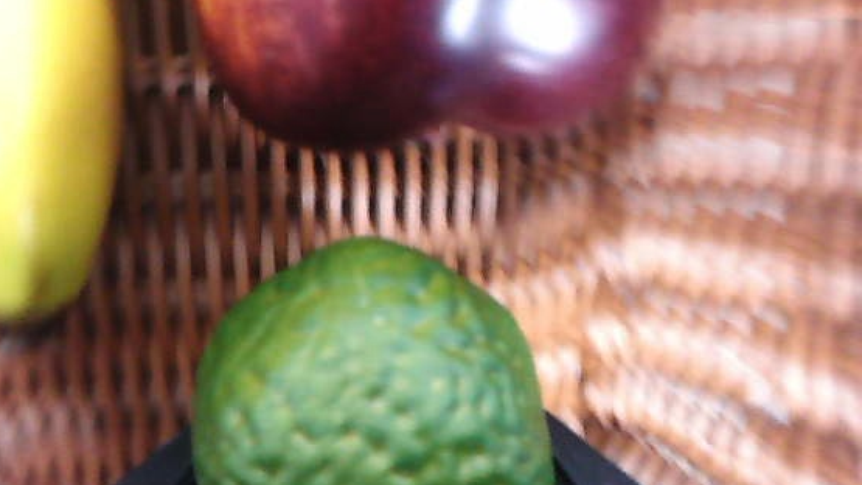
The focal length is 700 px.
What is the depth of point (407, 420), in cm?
7.5
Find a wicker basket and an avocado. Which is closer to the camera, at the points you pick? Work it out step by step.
Wicker basket: pixel (670, 246), depth ≈ 13.6 cm
Avocado: pixel (373, 446), depth ≈ 7.4 cm
Comparison: 7.4 < 13.6
Closer: avocado
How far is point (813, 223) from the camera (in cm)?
11.3
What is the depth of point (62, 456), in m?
0.156
